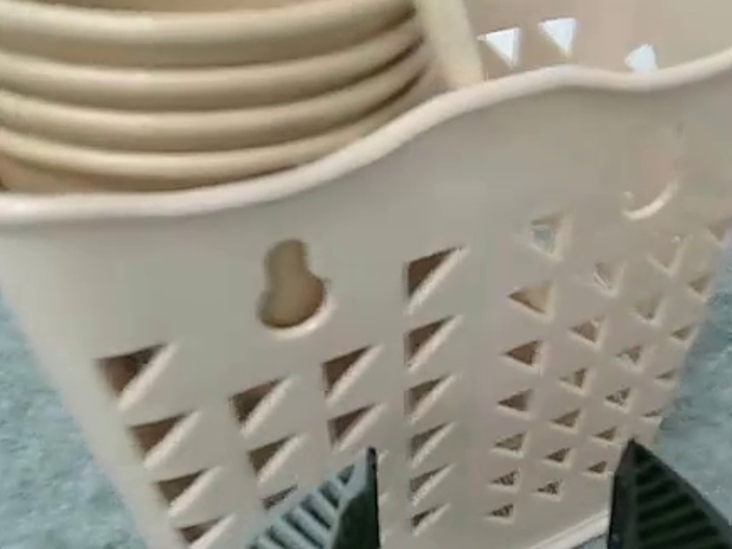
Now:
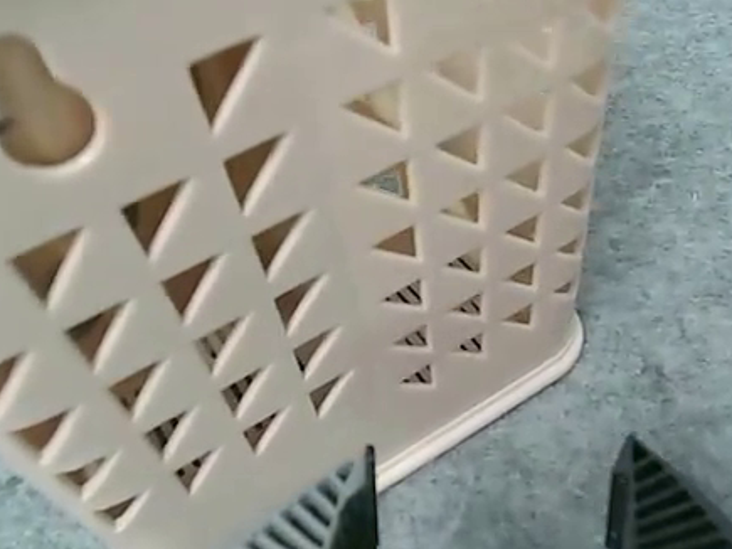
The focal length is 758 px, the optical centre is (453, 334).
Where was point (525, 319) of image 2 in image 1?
[601, 469]
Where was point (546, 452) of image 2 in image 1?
out of view
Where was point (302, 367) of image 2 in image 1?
[411, 496]
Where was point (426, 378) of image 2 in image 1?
[507, 513]
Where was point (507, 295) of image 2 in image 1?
[591, 448]
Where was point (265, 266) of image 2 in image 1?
[409, 412]
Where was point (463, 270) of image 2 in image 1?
[561, 425]
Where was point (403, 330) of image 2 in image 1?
[500, 472]
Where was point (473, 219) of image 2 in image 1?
[579, 387]
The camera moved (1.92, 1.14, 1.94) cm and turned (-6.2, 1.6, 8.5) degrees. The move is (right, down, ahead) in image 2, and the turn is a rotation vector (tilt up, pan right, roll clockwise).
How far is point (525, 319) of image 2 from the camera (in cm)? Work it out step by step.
In image 1: (601, 469)
Lens distortion: small
Corrected for the turn = (601, 469) rotated by (6.2, -1.6, -8.5) degrees = (590, 364)
Shift in x = 590 − 525 = 65 px
Pixels from centre = 590 − 453 = 137 px
Depth = (focal length × move right − pixels from centre × move ahead) / shift = (758 × 1.92 − 137 × 1.94) / 65 = (1455.36 − 265.78) / 65 = 1189.58 / 65 = 18.3 cm
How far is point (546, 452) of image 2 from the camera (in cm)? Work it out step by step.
In image 1: out of view, so can't triangulate
Depth ≈ 19.3 cm
